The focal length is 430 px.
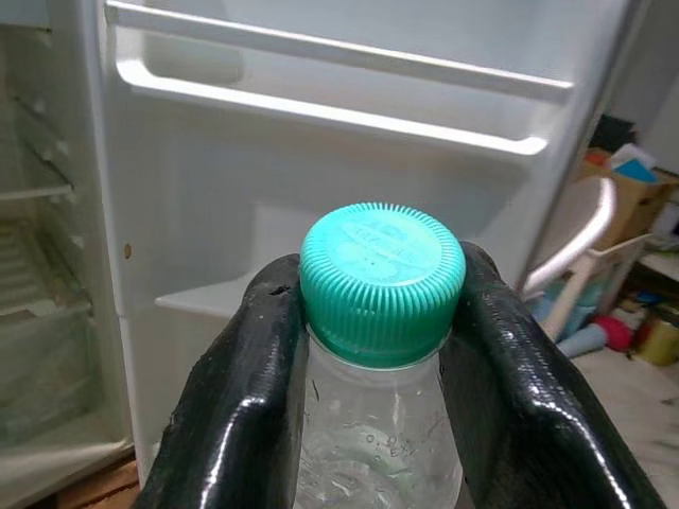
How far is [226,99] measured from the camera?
1.050ft

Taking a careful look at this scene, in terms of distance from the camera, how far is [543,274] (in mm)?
484

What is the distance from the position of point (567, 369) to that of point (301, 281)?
4.6cm

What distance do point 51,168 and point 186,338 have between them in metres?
0.338

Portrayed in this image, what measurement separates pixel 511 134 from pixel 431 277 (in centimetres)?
29.0

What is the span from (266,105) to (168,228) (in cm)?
17.8

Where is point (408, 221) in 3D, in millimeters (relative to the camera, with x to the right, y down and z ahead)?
(14, -6, 88)

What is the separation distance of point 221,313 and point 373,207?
1.155 ft

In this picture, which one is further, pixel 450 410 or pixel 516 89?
pixel 516 89

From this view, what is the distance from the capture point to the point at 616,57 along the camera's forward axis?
27.5 centimetres

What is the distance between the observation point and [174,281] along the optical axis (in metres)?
0.432

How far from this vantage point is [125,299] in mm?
402

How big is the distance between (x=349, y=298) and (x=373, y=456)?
0.184ft

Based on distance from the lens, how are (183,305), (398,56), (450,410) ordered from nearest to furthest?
(450,410) → (398,56) → (183,305)

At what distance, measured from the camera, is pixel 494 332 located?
0.066 m

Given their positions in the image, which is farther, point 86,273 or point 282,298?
point 86,273

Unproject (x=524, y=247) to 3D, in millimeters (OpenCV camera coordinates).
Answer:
(152, -3, 347)

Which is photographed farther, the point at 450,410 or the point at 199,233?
the point at 199,233

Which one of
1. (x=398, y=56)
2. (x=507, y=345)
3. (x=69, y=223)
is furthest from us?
(x=69, y=223)

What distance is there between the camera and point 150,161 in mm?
372

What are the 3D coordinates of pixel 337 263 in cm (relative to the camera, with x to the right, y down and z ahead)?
(0.0, 0.2, 7.5)

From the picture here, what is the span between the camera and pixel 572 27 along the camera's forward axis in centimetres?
30.2

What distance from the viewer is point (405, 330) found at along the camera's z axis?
0.072 metres
